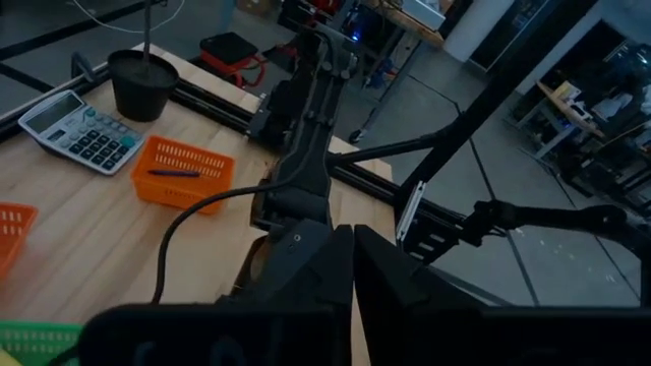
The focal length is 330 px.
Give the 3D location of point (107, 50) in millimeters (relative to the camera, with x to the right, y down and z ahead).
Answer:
(-1424, -877, 2105)

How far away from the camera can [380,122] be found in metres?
3.171

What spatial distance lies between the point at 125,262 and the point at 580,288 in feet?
11.411

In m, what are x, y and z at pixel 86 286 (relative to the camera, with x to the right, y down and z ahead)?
(-0.313, 0.130, 0.424)

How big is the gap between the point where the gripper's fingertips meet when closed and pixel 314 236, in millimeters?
157

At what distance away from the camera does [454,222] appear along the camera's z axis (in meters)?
0.921

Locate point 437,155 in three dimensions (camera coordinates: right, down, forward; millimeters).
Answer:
(255, -72, 763)

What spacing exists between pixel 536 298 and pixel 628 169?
10.497ft

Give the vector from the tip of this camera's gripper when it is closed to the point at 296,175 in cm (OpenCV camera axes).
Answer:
(-4.2, -3.0, 23.4)

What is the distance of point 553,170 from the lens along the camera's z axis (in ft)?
15.589

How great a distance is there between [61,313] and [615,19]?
6.543m

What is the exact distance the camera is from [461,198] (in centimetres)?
292.9

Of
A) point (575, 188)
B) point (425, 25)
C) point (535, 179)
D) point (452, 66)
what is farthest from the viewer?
point (452, 66)

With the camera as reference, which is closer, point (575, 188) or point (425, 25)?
point (425, 25)

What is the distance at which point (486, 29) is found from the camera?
17.002 feet

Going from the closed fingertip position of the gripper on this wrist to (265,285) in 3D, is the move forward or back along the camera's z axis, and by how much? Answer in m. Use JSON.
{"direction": "forward", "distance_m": 0.134}

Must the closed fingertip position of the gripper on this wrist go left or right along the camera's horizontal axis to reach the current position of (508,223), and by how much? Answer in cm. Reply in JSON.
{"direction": "right", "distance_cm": 42.2}

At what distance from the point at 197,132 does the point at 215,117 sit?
0.071 metres

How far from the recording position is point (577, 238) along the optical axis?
352.3 centimetres

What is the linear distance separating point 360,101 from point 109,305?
316.1cm

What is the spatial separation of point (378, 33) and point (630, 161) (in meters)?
3.731

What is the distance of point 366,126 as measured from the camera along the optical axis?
9.217ft

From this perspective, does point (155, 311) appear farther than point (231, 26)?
No

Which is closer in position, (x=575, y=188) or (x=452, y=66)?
(x=575, y=188)

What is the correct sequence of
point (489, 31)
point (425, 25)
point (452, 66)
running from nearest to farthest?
point (425, 25) → point (489, 31) → point (452, 66)

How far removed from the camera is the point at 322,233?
0.267m

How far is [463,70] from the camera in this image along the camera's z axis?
5789 mm
